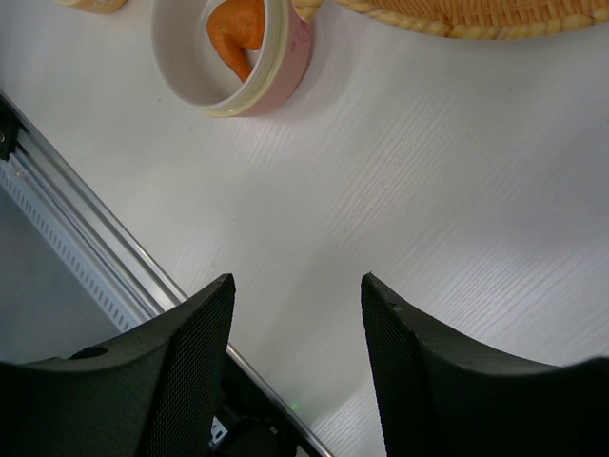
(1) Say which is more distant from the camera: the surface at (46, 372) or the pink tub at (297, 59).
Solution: pink tub at (297, 59)
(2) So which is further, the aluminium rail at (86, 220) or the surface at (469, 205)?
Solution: aluminium rail at (86, 220)
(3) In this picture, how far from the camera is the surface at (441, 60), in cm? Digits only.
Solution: 23.4
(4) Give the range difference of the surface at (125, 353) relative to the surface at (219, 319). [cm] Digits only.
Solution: -4.8
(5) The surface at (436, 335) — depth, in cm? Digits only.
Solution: 8.7
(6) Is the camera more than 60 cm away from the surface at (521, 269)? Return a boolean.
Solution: false
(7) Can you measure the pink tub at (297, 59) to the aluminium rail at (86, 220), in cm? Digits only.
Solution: 35.6
